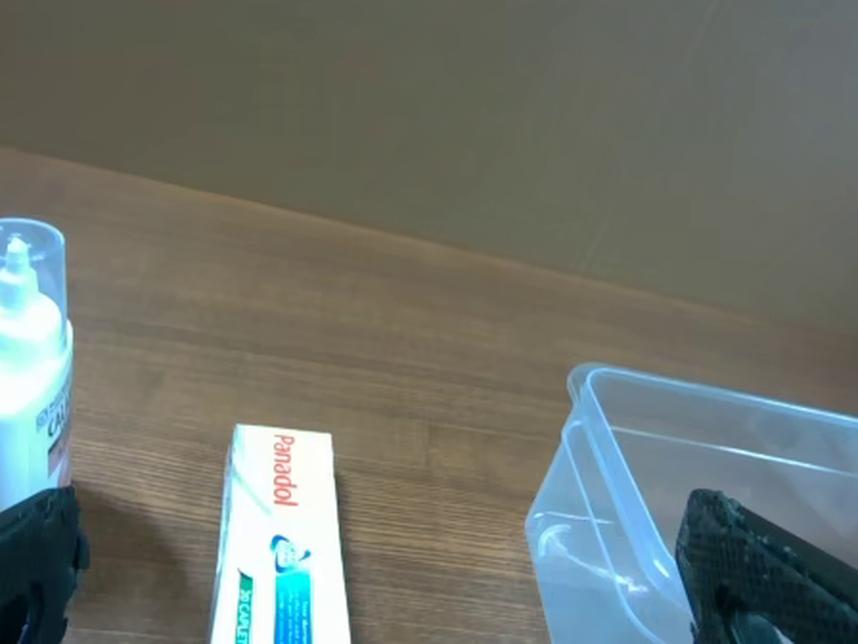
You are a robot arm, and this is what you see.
Work out how far left or right the container @ column 835, row 474 is from the claw. Measure in centimeters.
24.1 cm to the right.
Looking at the image, how far left or right of the fingertips is the bottle, in centimeters?
11.8 cm to the left.
Let me know the depth of the bottle. Measure in centimeters.
19.8 cm.
Along the approach direction, how far must the gripper still advance to reach the container @ column 835, row 474, in centimeters?
18.5 cm.
